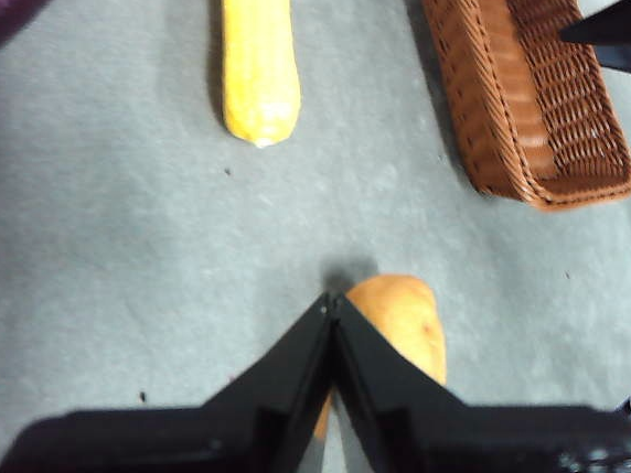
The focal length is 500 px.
- Quick check: fingertips to the yellow oblong vegetable at (260, 76), along the approach axis, how far?
- about 16.1 cm
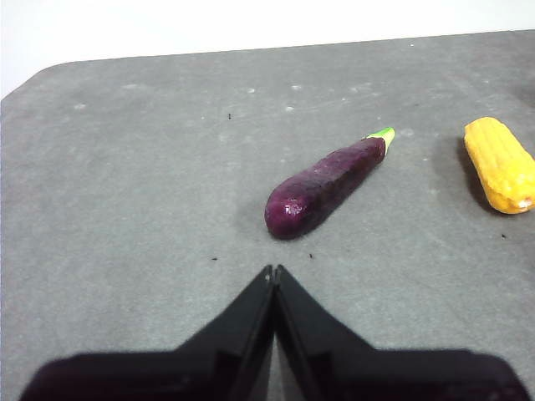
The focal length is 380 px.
- Quick check: fingertips to the eggplant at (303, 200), along the approach axis, how far?
- about 14.0 cm
